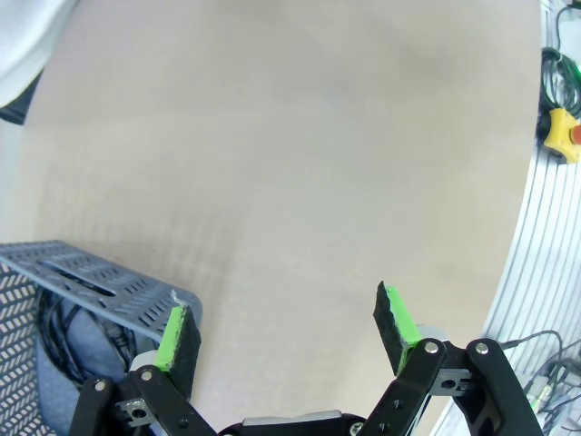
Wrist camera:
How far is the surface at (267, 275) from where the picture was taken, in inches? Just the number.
12.4
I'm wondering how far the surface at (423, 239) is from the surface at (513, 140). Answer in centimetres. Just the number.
17.0
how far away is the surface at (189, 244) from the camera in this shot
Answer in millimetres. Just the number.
310
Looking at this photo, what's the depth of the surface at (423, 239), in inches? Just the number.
12.6
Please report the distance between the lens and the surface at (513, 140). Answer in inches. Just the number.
12.5
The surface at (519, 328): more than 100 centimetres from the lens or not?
No
